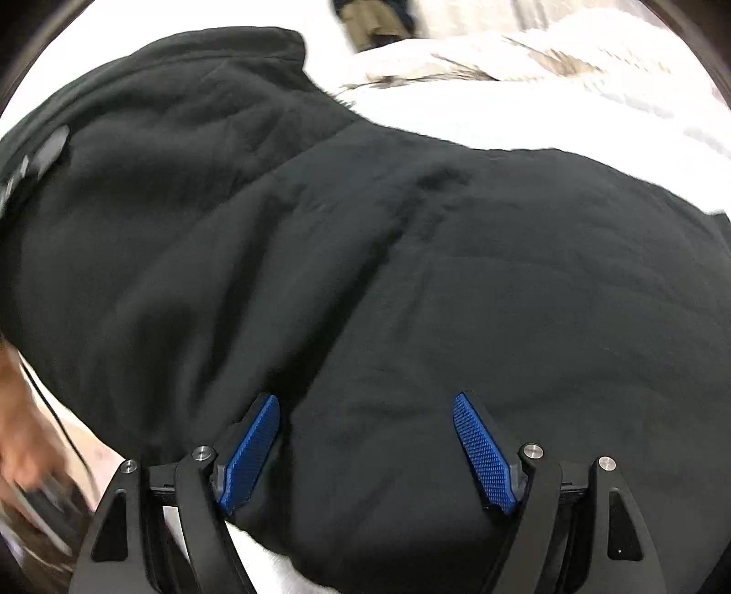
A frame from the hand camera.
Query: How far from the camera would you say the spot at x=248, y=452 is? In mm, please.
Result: 78
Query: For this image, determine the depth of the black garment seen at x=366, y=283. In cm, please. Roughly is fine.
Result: 15
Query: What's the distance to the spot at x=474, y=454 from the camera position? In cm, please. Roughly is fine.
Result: 9
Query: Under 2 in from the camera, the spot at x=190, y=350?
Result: no
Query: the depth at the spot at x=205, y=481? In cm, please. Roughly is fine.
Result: 6
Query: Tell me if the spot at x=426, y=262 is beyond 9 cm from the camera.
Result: yes
